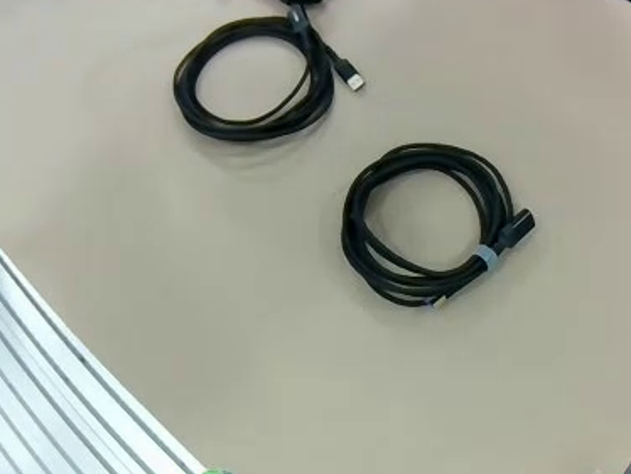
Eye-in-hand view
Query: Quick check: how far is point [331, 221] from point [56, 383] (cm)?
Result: I'd say 38.0 cm.
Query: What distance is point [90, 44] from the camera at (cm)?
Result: About 63.2 cm.
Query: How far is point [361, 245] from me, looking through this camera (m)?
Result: About 0.471 m.
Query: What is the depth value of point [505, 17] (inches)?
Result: 22.0 in.
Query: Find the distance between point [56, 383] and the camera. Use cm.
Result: Close to 63.6 cm.
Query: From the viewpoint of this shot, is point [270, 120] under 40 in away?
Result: Yep.
